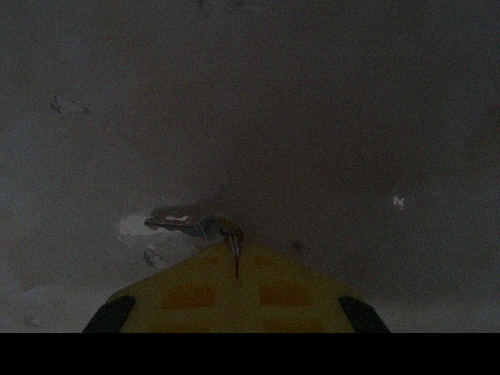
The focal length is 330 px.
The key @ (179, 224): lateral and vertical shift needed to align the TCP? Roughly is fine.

0.02 metres to the left, then 0.01 metres up

